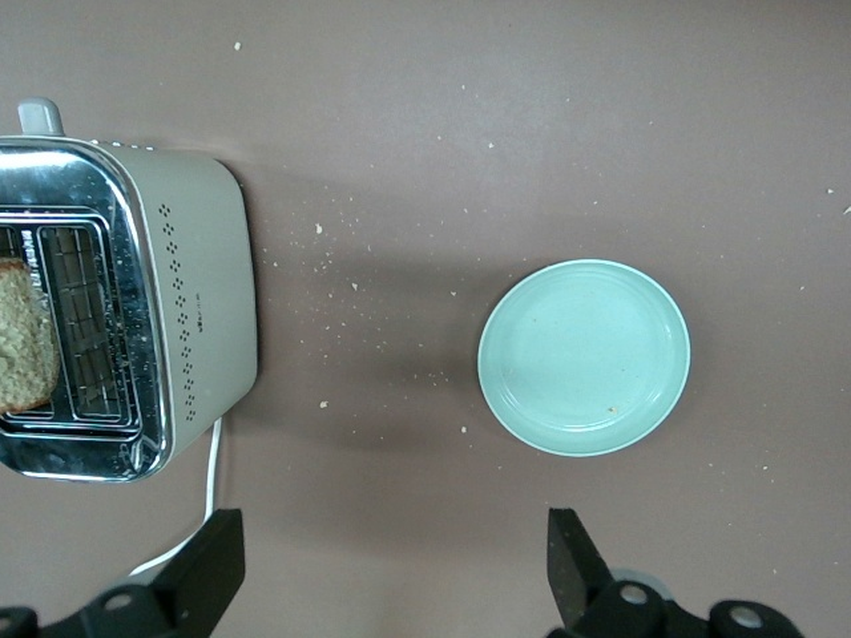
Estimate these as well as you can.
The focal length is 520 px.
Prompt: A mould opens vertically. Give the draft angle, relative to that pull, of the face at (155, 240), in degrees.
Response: 4 degrees

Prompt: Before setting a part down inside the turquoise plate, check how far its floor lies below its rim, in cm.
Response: 1.3 cm

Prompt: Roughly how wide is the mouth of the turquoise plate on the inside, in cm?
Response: 18.7 cm

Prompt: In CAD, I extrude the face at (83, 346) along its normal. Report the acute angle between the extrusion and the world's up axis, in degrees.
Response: 64 degrees

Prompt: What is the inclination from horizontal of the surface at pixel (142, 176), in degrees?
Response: 90 degrees

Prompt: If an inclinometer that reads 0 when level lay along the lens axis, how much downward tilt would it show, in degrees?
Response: 74 degrees

